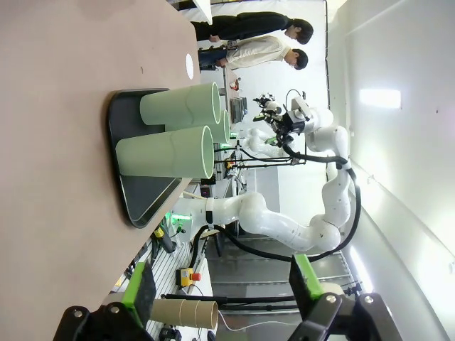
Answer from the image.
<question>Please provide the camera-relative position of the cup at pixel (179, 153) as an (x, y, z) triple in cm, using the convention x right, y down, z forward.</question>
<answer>[-7.0, -3.1, 37.8]</answer>
